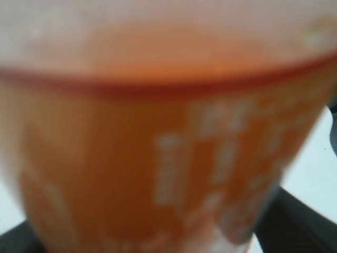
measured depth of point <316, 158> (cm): 24
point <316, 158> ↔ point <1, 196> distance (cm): 26
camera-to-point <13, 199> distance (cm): 17
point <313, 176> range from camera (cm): 23
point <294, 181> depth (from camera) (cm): 23
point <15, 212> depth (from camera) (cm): 16
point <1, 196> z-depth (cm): 17
